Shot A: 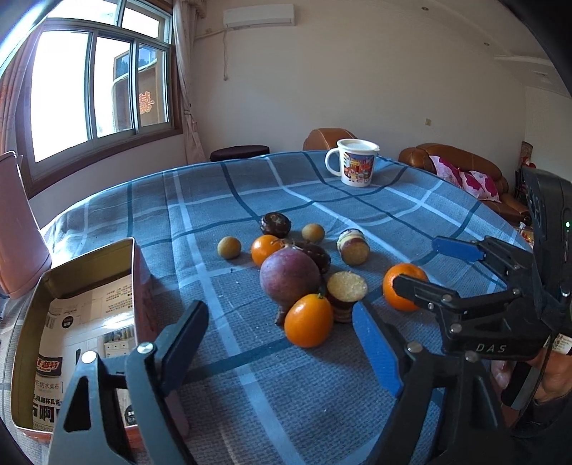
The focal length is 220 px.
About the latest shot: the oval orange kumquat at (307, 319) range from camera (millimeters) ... 138
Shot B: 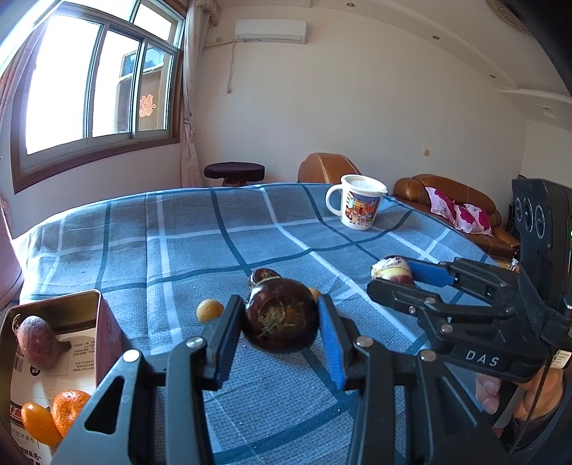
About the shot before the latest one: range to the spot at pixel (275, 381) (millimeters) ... 126
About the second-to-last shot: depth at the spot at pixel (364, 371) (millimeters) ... 129
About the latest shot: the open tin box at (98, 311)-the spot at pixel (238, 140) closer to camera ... open tin box at (98, 311)
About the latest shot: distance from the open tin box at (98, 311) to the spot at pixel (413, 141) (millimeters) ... 3029
